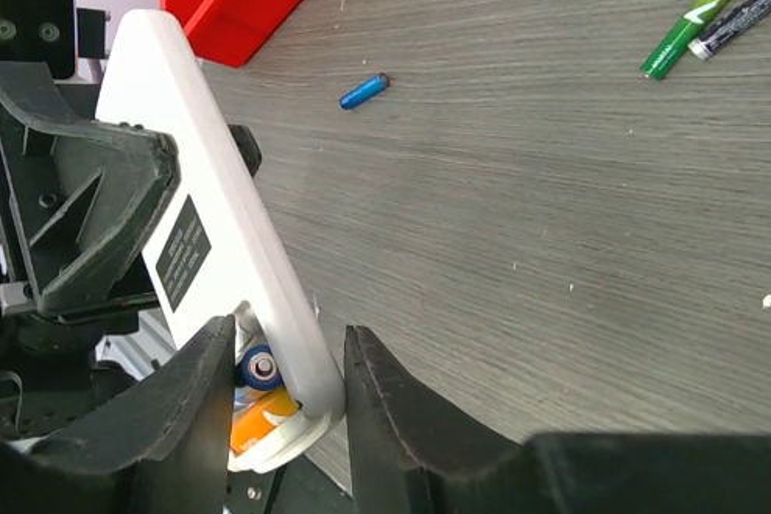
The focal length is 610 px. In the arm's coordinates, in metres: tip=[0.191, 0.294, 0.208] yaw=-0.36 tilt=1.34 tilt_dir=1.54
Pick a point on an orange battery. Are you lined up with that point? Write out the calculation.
Orange battery: pixel (253, 425)
Spot straight below the gripper: (660, 385)
Error right in the picture ≈ -0.008 m
Error up in the picture ≈ -0.021 m
Picture right, in the arm's axes = (cos(yaw), sin(yaw)) = (cos(-0.36), sin(-0.36)) = (0.936, -0.352)
Picture up, in the arm's axes = (-sin(yaw), cos(yaw)) = (0.352, 0.936)
Move = error right * picture right + error up * picture up = -0.008 * (0.936, -0.352) + (-0.021) * (0.352, 0.936) = (-0.015, -0.017) m
Goal = tip + move = (0.191, 0.294) + (-0.015, -0.017) = (0.176, 0.277) m
Distance to move = sqrt((-0.015)^2 + (-0.017)^2) = 0.023 m
Lined up (within 0.02 m)? 0.023 >= 0.02, so no
